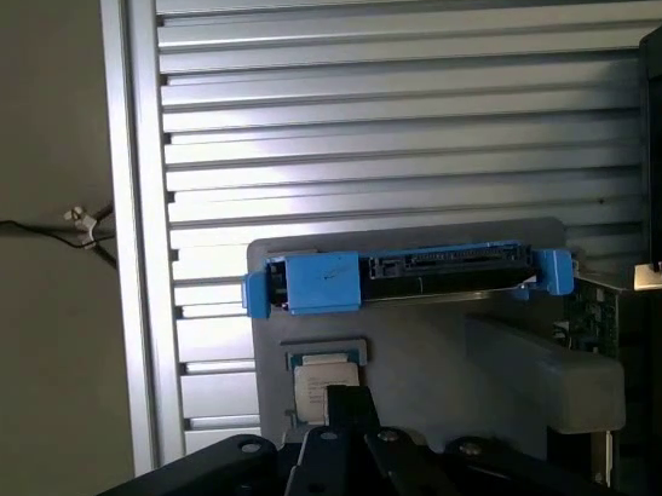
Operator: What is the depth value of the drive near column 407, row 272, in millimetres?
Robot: Its depth is about 173 millimetres.
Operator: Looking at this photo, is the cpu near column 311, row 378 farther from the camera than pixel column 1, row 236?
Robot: no
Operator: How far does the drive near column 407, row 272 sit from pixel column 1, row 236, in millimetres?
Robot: Around 1216 millimetres, point to point.
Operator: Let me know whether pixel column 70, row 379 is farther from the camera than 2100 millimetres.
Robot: no
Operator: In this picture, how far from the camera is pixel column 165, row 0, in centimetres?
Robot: Its depth is about 32.0 centimetres.
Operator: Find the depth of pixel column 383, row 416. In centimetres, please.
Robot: It's 32.0 centimetres away.
